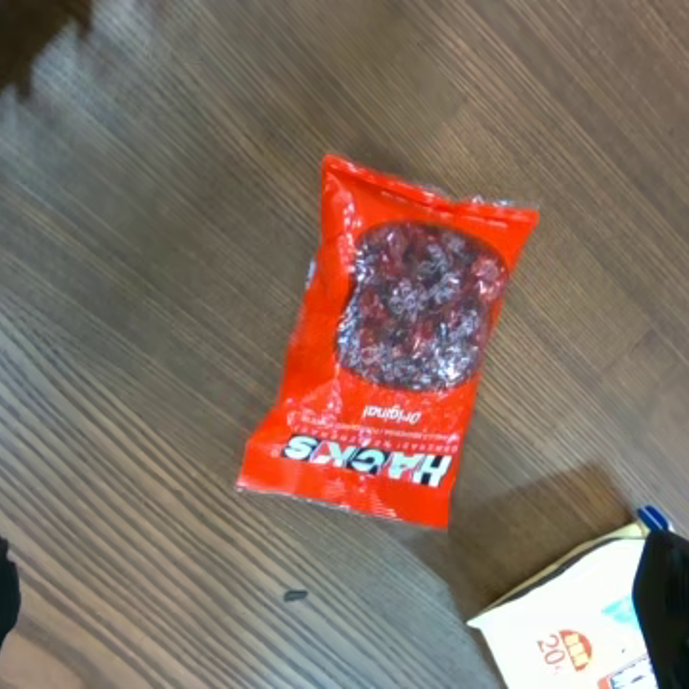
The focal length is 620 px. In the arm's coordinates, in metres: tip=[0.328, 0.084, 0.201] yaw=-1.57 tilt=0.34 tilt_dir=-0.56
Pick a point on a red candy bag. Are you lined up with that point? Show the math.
Red candy bag: pixel (353, 448)
Where the gripper would land: (243, 342)
Offset right in the picture ≈ 0.050 m
Offset up in the picture ≈ -0.049 m
Picture right, in the arm's axes = (cos(yaw), sin(yaw)) = (cos(-1.57), sin(-1.57)) = (0.001, -1.000)
Picture up, in the arm's axes = (-sin(yaw), cos(yaw)) = (1.000, 0.001)
Move = offset right × picture right + offset up × picture up = 0.050 × (0.001, -1.000) + (-0.049) × (1.000, 0.001) = (-0.049, -0.050) m
New position = tip + move = (0.328, 0.084) + (-0.049, -0.050) = (0.279, 0.034) m
Distance to move = √((-0.049)² + (-0.050)²) = 0.070 m
Lined up (within 0.02 m)? 0.070 ≥ 0.02, so no
